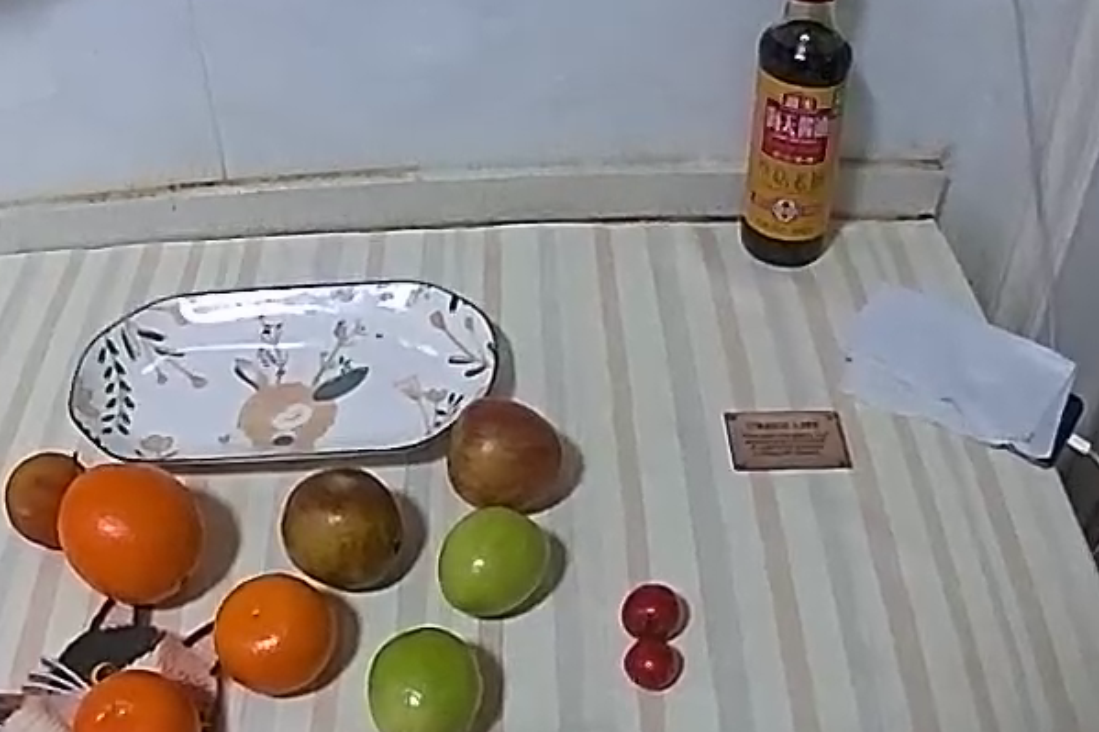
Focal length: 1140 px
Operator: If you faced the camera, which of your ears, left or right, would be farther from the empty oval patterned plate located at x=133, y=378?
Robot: left
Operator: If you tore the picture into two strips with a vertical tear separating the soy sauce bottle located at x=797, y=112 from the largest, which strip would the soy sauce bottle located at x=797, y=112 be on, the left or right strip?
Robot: right
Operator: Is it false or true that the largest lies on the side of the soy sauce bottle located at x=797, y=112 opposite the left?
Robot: false
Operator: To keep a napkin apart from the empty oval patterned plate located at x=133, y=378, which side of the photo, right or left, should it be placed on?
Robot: right
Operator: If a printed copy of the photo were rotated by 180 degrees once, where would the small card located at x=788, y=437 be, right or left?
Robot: left
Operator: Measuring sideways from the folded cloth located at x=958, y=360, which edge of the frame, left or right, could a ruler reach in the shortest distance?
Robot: right
